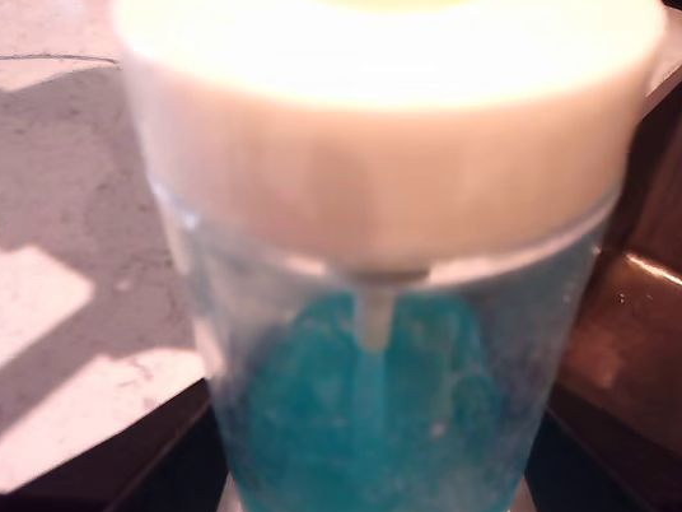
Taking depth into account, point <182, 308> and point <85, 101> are 15.2 cm apart.
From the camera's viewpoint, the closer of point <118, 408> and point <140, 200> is point <118, 408>.
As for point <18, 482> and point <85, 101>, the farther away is point <85, 101>.
